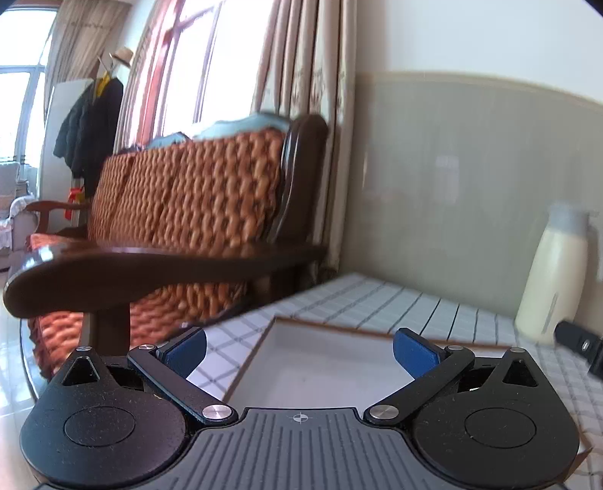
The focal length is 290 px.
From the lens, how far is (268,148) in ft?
2.238

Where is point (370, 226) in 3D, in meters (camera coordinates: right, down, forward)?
(0.182, -0.050, 0.733)

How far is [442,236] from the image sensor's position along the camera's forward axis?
62.4 centimetres

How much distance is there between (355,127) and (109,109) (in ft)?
6.147

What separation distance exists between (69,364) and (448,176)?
0.716 metres

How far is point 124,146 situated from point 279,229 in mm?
1479

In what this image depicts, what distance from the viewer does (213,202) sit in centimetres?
75.2

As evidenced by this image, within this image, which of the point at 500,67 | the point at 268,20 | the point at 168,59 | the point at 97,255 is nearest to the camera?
the point at 97,255

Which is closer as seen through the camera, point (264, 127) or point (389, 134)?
point (389, 134)

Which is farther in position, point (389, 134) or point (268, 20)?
point (268, 20)

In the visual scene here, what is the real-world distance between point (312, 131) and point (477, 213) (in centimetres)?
44.2

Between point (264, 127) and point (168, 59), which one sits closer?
point (264, 127)

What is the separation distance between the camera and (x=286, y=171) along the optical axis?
0.655 m

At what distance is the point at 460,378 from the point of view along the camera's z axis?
74 mm

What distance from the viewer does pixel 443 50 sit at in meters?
0.569

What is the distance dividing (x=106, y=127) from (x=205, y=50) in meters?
0.960

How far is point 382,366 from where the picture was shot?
1.030 ft

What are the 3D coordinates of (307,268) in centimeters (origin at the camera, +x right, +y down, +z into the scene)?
(1.5, 6.0, 74.0)

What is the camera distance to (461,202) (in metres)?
0.590

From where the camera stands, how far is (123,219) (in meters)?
1.093

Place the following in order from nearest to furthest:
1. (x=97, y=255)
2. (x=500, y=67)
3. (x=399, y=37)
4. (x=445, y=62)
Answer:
(x=97, y=255) → (x=500, y=67) → (x=445, y=62) → (x=399, y=37)

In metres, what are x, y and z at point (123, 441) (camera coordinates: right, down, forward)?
(-0.038, 0.041, 0.041)

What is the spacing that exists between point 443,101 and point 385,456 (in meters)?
0.755
